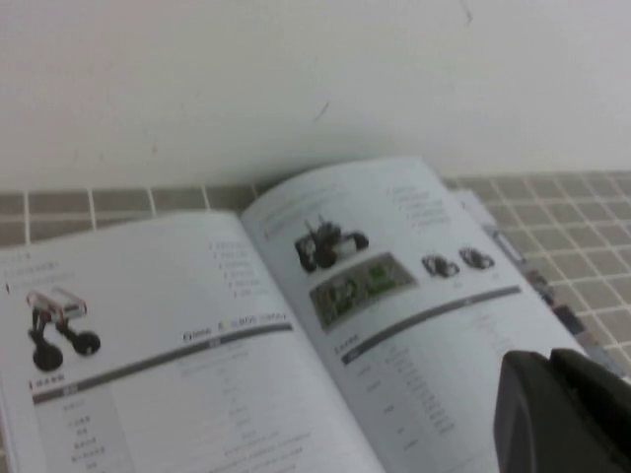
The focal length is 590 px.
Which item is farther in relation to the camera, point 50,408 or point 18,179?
point 18,179

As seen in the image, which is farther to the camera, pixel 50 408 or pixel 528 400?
pixel 50 408

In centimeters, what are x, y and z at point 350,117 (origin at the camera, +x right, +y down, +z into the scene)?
(3.7, -11.9, 55.9)

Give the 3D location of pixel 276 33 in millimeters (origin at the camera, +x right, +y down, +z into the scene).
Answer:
(-27, -163, 461)

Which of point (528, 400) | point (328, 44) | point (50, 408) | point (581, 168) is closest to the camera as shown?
point (528, 400)

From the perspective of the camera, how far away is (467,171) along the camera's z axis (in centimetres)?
69.2

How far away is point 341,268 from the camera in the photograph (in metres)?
0.495

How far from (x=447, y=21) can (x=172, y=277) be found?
31.2 centimetres

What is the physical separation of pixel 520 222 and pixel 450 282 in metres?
0.210

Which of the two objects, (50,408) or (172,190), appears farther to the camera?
(172,190)

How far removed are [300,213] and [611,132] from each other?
43.2cm

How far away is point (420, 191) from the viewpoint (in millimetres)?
572

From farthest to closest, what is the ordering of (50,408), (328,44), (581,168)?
1. (581,168)
2. (328,44)
3. (50,408)

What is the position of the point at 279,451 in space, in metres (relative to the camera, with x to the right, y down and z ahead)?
(-0.020, 0.132, 0.380)

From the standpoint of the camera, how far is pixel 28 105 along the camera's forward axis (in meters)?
0.442

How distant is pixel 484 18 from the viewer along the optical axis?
517 mm

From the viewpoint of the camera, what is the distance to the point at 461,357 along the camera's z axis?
44.6 cm

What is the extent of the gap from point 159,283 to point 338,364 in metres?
0.149

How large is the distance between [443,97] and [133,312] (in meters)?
0.352

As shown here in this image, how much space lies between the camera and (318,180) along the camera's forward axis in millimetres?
555

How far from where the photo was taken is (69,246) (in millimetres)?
464

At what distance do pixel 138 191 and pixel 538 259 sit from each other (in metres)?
0.405

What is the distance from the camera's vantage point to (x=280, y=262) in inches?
20.13
